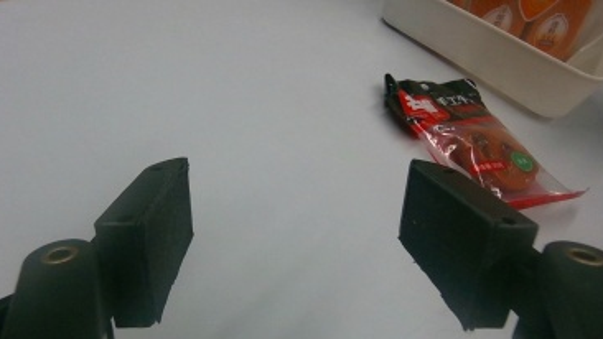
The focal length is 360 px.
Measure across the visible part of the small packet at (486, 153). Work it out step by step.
Physical size ≈ 14.6 cm
Endpoints: (413, 81), (539, 205)
Size in pixels = √((539 - 413)² + (205 - 81)²) = 177 px
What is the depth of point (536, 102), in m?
0.33
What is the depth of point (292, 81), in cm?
30.1
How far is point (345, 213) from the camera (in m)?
0.23
